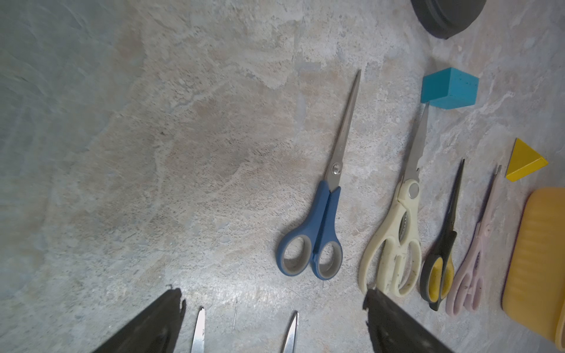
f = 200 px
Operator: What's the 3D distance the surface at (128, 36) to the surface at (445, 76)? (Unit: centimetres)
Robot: Looks like 25.3 centimetres.
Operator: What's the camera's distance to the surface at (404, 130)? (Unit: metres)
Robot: 0.202 metres or so.
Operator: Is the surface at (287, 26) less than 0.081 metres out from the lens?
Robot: no
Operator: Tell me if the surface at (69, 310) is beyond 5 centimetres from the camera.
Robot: yes
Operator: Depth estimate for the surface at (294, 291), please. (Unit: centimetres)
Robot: The depth is 17.2 centimetres.
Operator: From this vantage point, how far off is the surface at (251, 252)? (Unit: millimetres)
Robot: Roughly 152 millimetres from the viewpoint.
